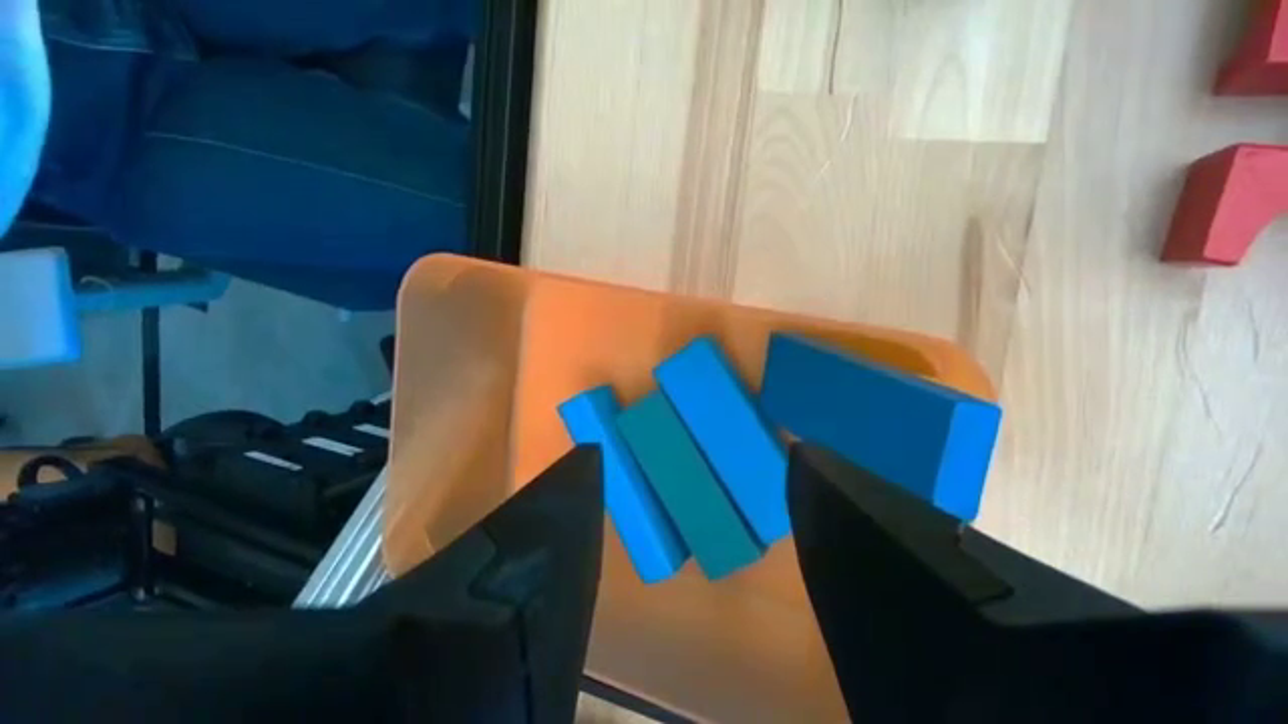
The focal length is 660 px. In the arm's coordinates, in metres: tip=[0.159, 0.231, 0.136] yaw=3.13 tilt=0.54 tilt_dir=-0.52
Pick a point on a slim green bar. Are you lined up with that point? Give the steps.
Slim green bar: pixel (717, 535)
Going straight down, the gripper lands at: (825, 397)
Offset right in the picture ≈ -0.041 m
Offset up in the picture ≈ -0.057 m
Picture right, in the arm's axes = (cos(yaw), sin(yaw)) = (cos(3.13), sin(3.13)) = (-1.000, 0.012)
Picture up, in the arm's axes = (-sin(yaw), cos(yaw)) = (-0.012, -1.000)
Move = offset right * picture right + offset up * picture up = -0.041 * (-1.000, 0.012) + (-0.057) * (-0.012, -1.000) = (0.042, 0.057) m
New position = tip + move = (0.159, 0.231) + (0.042, 0.057) = (0.201, 0.288) m
Distance to move = sqrt(0.042^2 + 0.057^2) = 0.071 m
Lined up (within 0.02 m)? 0.071 >= 0.02, so no
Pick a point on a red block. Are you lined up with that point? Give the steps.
Red block: pixel (1232, 202)
Going straight down, the gripper lands at: (825, 397)
Offset right in the picture ≈ 0.093 m
Offset up in the picture ≈ 0.053 m
Picture right, in the arm's axes = (cos(yaw), sin(yaw)) = (cos(3.13), sin(3.13)) = (-1.000, 0.012)
Picture up, in the arm's axes = (-sin(yaw), cos(yaw)) = (-0.012, -1.000)
Move = offset right * picture right + offset up * picture up = 0.093 * (-1.000, 0.012) + 0.053 * (-0.012, -1.000) = (-0.094, -0.052) m
New position = tip + move = (0.159, 0.231) + (-0.094, -0.052) = (0.065, 0.179) m
Distance to move = sqrt((-0.094)^2 + (-0.052)^2) = 0.107 m
Lined up (within 0.02 m)? 0.107 >= 0.02, so no
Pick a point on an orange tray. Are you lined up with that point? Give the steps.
Orange tray: pixel (516, 334)
Going straight down, the gripper lands at: (825, 397)
Offset right in the picture ≈ -0.138 m
Offset up in the picture ≈ 0.012 m
Picture right, in the arm's axes = (cos(yaw), sin(yaw)) = (cos(3.13), sin(3.13)) = (-1.000, 0.012)
Picture up, in the arm's axes = (-sin(yaw), cos(yaw)) = (-0.012, -1.000)
Move = offset right * picture right + offset up * picture up = -0.138 * (-1.000, 0.012) + 0.012 * (-0.012, -1.000) = (0.138, -0.014) m
New position = tip + move = (0.159, 0.231) + (0.138, -0.014) = (0.297, 0.217) m
Distance to move = sqrt(0.138^2 + (-0.014)^2) = 0.139 m
Lined up (within 0.02 m)? 0.139 >= 0.02, so no
